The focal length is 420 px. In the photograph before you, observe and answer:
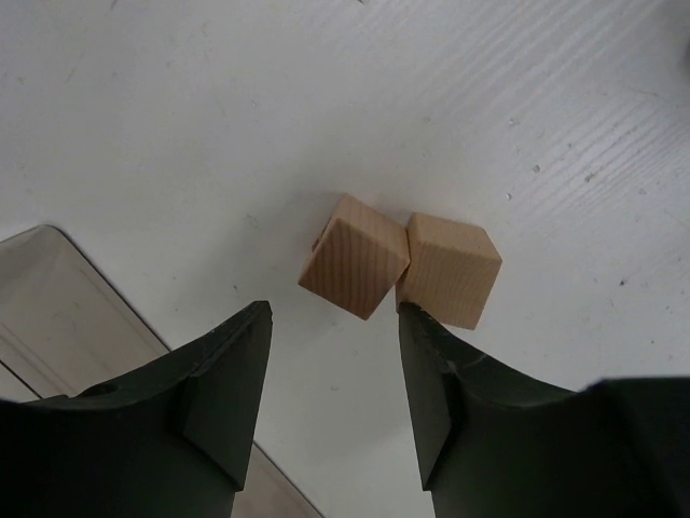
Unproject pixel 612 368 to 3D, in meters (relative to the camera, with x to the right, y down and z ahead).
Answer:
(0.120, 0.047, 0.189)

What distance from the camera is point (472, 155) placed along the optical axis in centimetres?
15.4

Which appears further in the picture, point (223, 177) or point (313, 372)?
point (313, 372)

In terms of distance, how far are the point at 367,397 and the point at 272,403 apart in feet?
0.159

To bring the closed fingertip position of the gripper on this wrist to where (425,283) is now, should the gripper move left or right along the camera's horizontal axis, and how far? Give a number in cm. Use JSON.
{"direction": "right", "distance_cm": 3.2}

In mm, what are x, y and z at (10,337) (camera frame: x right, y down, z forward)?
(-169, 36, 209)

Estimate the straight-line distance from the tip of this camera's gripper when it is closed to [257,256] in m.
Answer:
0.048

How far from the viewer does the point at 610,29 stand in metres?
0.133

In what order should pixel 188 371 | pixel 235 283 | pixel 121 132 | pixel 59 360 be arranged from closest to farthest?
pixel 188 371 → pixel 121 132 → pixel 235 283 → pixel 59 360

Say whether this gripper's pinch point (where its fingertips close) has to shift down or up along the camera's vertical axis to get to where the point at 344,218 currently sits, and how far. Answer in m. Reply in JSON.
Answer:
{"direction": "up", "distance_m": 0.032}

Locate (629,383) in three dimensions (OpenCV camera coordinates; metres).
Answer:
(0.023, 0.010, 0.034)

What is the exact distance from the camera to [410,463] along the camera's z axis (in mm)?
225

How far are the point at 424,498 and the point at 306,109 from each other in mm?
127

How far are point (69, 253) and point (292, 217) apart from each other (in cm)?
10.2

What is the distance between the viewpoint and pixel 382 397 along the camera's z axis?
206mm

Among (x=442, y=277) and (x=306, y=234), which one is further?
(x=306, y=234)

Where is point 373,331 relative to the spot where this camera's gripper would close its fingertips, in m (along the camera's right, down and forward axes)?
(0.017, 0.014, 0.041)

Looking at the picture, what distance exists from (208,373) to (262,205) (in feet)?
0.310

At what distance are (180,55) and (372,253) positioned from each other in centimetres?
9.7

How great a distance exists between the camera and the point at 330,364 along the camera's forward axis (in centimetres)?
20.0

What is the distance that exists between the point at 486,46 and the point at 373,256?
3.10 inches

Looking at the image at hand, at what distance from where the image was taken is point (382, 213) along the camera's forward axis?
166 mm

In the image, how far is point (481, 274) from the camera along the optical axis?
14.2 centimetres

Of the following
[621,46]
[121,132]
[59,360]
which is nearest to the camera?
[621,46]

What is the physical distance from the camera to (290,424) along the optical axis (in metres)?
0.219

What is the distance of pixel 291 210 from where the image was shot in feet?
0.553

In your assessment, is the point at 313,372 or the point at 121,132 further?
the point at 313,372
